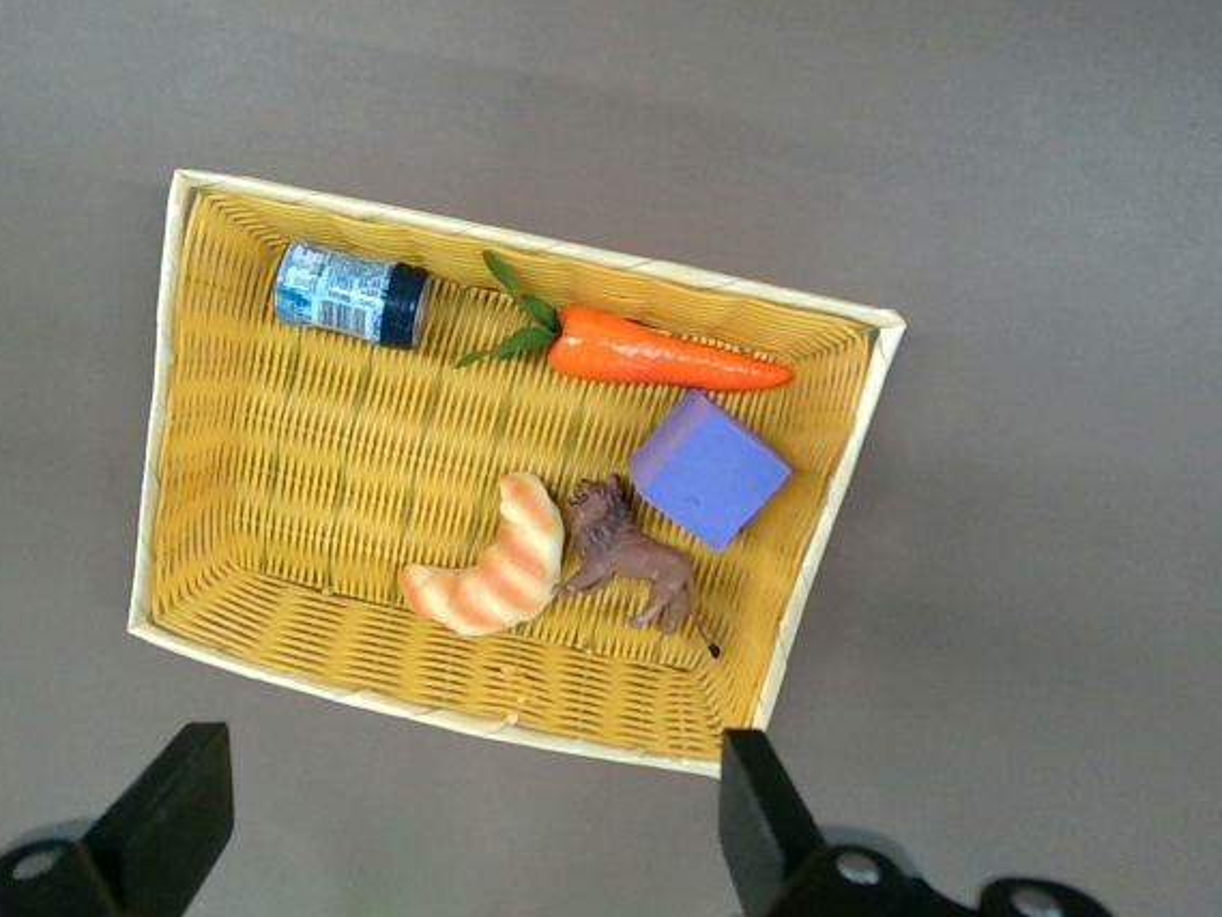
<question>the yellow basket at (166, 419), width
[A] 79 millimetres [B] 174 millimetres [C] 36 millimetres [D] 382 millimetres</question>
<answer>[D] 382 millimetres</answer>
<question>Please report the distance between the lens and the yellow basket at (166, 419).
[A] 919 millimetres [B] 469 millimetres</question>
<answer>[B] 469 millimetres</answer>
